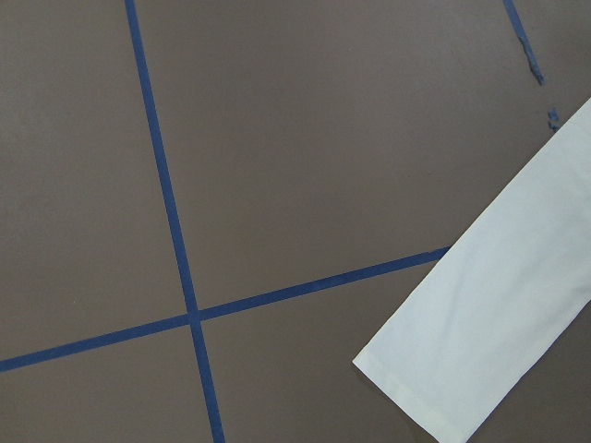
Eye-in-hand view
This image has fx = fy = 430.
1. In this picture, how far from the camera is the spot at pixel (227, 404)?
That's 15.4 inches.
2. Can you tell how far the spot at pixel (196, 353) is from the camera?
About 15.7 inches from the camera.
3. Give me the depth of the spot at pixel (557, 169).
17.1 inches, roughly.
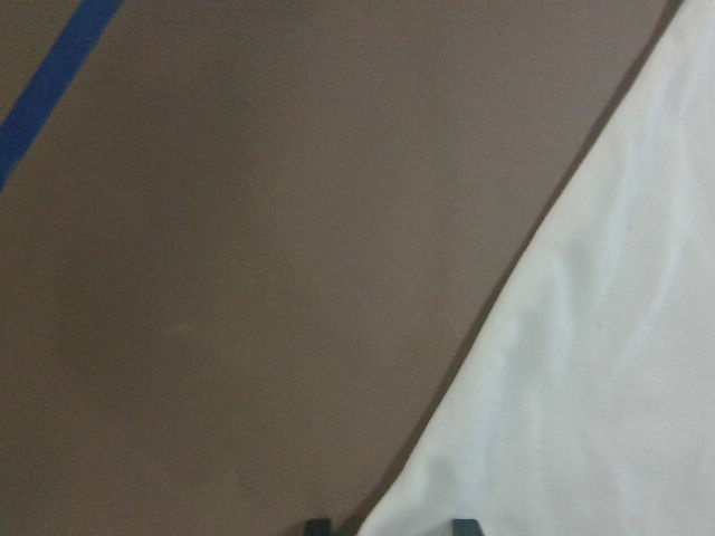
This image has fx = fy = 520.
4. In this picture, how far from the camera is the spot at pixel (667, 120)?
That's 6.5 inches.
5. Can you tell how far the spot at pixel (601, 153) is from the camera?
About 6.4 inches from the camera.
6. Give me the depth of the spot at pixel (266, 182).
6.1 inches, roughly.
